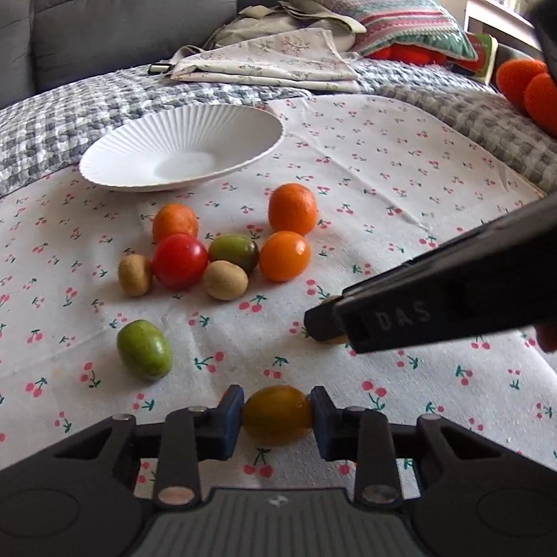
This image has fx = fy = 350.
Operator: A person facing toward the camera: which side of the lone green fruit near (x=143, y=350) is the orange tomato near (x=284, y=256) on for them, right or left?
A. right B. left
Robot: B
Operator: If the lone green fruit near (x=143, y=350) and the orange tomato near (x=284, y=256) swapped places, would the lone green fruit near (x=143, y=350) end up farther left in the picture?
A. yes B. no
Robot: B
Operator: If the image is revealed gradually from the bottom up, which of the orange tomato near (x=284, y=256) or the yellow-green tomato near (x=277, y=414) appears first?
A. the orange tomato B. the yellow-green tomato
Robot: B
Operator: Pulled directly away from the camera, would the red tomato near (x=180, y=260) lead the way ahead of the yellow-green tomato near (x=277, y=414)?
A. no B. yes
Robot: B
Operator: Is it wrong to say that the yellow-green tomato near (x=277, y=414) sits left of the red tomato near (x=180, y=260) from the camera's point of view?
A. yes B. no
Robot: A
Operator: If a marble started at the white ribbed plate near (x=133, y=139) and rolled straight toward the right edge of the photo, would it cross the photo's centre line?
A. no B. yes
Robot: B
